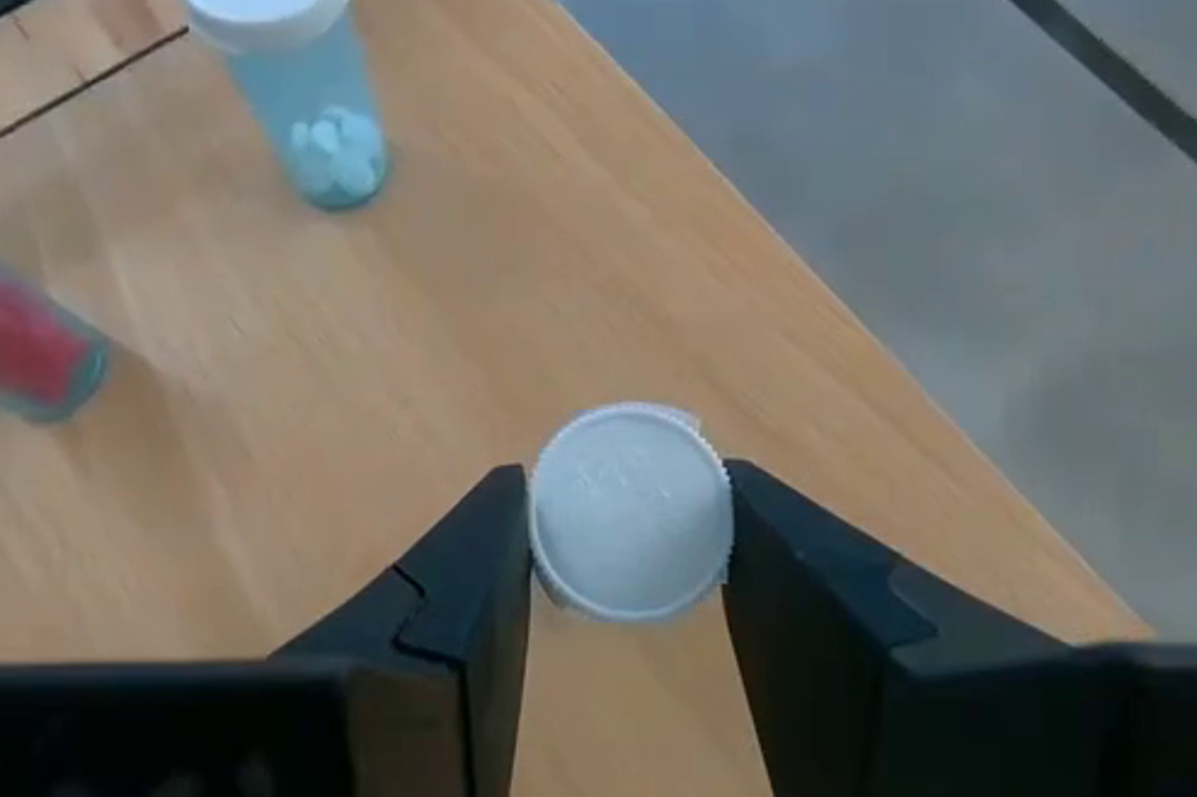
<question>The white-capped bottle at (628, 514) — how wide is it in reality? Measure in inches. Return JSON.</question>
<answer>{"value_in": 0.9}</answer>
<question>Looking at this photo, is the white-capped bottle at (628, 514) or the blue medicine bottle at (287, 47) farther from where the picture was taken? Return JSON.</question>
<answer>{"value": "blue medicine bottle"}</answer>
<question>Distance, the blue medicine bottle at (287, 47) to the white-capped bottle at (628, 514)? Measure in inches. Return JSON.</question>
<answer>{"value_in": 3.2}</answer>
